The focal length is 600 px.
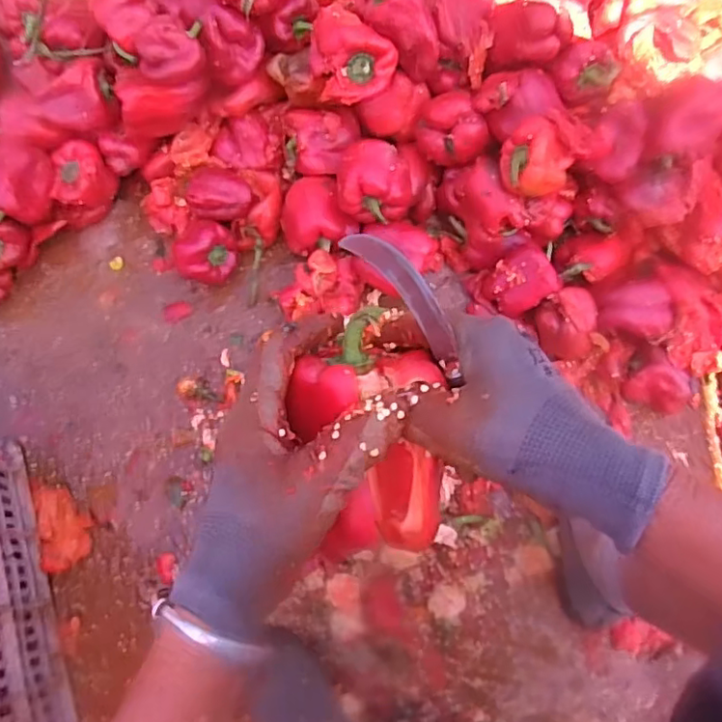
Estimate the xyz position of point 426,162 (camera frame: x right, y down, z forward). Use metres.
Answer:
(0.085, -0.260, 0.789)

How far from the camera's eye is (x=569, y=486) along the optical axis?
10.48 inches

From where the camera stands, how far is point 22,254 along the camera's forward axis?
2.612 ft

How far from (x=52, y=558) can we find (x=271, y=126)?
2.000 feet

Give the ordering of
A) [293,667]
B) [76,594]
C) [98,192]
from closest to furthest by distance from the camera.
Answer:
[293,667] → [76,594] → [98,192]

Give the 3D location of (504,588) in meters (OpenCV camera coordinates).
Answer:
(0.173, 0.275, 0.728)

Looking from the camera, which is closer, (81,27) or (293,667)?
(293,667)

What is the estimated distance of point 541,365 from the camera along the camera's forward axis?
29.1 cm

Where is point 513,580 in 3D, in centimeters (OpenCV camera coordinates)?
(18.5, 26.5, 72.8)

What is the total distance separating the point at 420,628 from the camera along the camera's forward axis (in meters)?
0.685

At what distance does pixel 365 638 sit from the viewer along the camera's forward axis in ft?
2.273

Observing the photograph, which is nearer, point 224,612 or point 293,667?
point 224,612

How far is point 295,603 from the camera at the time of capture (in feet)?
2.306

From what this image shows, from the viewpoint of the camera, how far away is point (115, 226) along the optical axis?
85.0cm

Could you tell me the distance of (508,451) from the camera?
27.2 centimetres

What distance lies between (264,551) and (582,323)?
0.590 meters

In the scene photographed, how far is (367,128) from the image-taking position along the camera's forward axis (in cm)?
79.0

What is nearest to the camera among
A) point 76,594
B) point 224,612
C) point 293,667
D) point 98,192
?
point 224,612

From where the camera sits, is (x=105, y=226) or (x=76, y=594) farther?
(x=105, y=226)

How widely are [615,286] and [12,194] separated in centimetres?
75.3

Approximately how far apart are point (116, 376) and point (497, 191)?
54.1cm

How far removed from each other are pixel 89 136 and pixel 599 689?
934 mm

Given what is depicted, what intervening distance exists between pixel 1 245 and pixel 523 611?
79.2 centimetres
